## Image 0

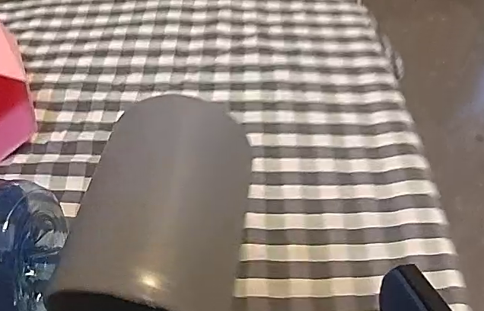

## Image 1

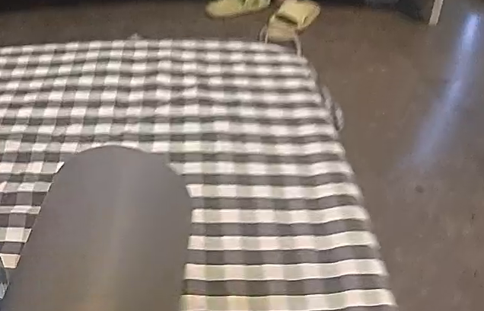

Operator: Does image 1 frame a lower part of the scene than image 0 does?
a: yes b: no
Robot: b
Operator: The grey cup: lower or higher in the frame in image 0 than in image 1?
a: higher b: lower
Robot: a
